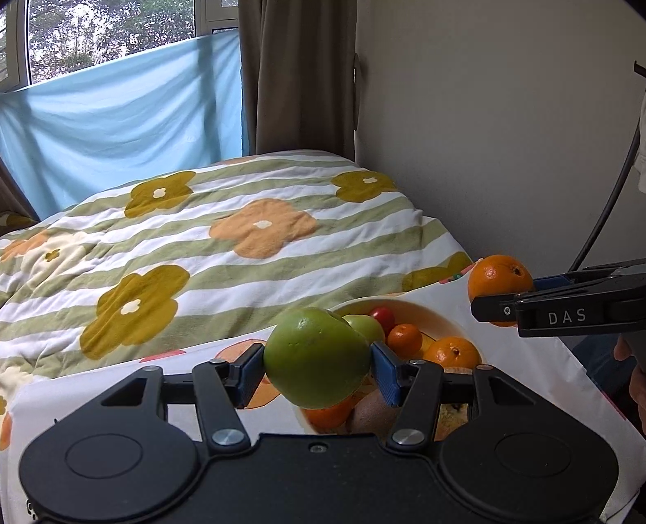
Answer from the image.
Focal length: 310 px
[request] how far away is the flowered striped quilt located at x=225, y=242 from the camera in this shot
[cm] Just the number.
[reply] 76.2
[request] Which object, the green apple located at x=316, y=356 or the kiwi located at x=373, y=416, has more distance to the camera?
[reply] kiwi
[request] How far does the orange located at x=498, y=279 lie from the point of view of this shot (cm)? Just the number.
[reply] 19.0
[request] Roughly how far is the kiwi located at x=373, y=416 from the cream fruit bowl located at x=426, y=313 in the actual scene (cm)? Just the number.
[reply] 14.4
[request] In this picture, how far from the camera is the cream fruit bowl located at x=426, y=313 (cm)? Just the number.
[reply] 32.8
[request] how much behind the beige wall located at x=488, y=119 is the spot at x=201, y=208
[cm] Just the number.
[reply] 15.8
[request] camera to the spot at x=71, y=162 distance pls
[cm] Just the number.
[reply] 102.8
